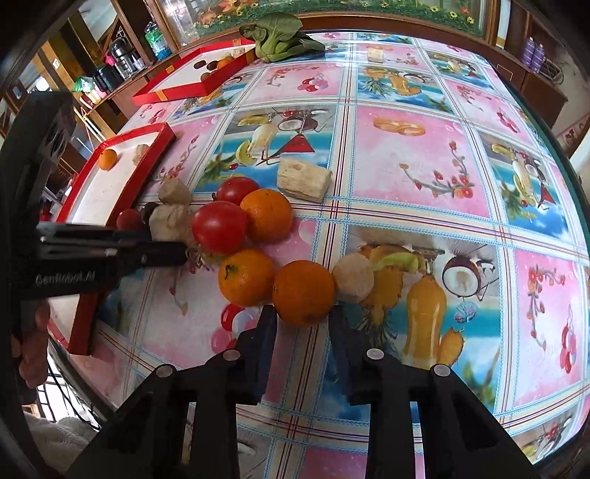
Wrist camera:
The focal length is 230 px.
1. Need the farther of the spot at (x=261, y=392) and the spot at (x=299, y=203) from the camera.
The spot at (x=299, y=203).
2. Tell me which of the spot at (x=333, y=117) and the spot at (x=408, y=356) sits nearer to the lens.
The spot at (x=408, y=356).
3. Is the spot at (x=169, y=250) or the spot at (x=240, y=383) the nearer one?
The spot at (x=240, y=383).
